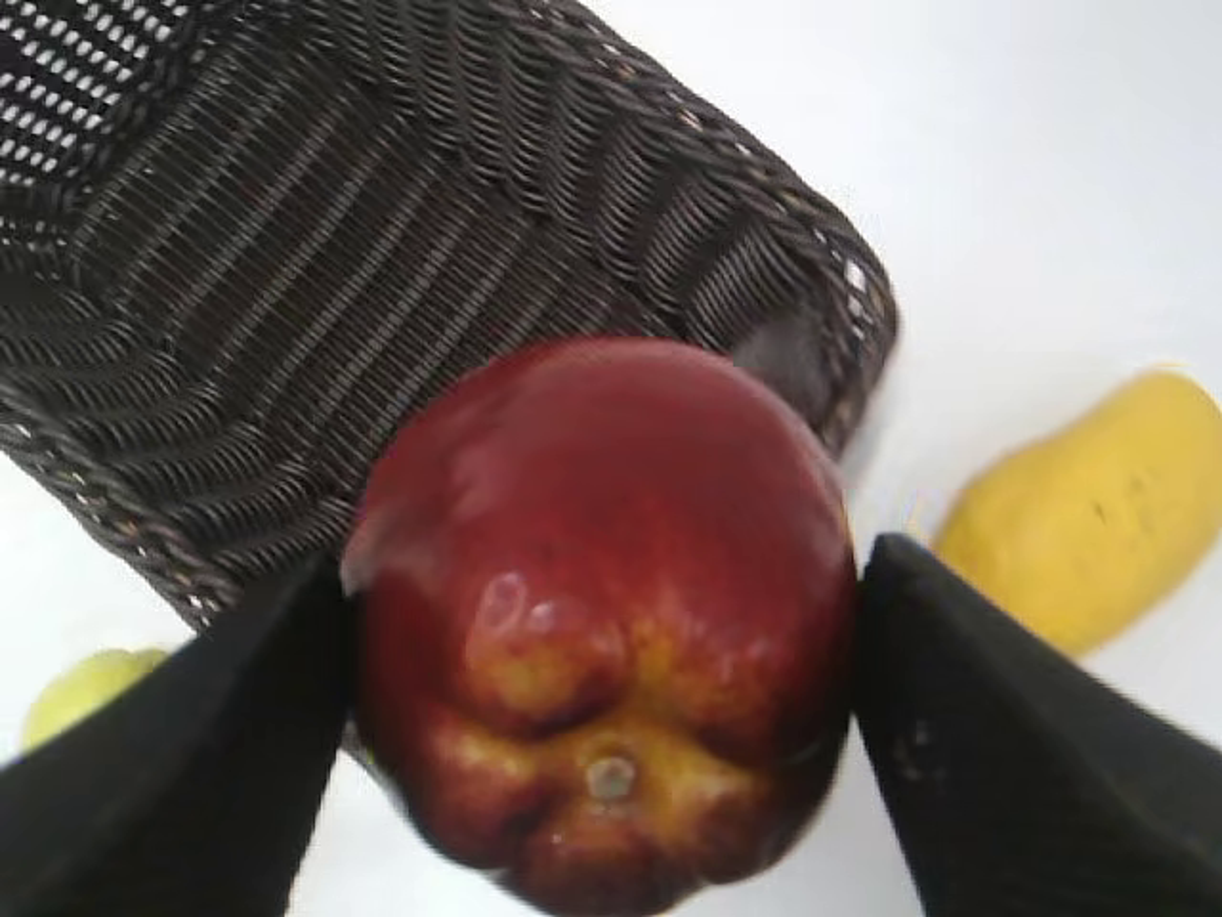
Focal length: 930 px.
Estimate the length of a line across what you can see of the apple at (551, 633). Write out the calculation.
Real size ≈ 5.6 cm
Edges: (360, 655), (850, 601)
Size in the image = √((850 - 360)² + (655 - 601)²) = 493 px
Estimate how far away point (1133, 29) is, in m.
0.33
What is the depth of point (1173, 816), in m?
0.07
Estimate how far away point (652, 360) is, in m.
0.12
